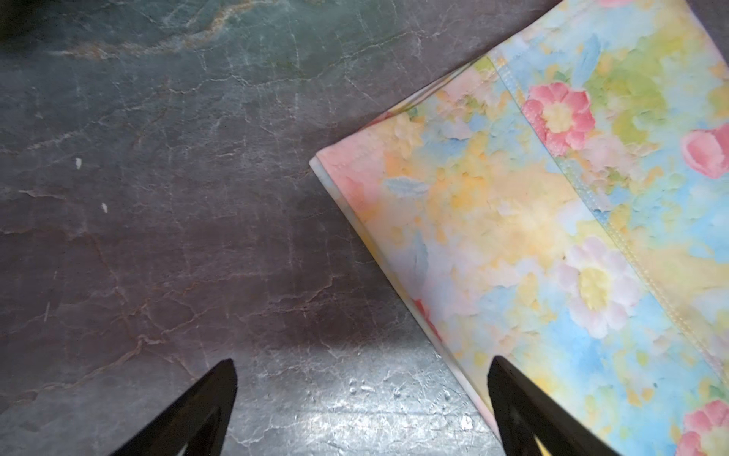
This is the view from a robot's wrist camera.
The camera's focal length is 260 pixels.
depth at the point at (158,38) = 6.2 inches.
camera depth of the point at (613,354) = 5.4 inches.
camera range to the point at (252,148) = 6.0 inches.
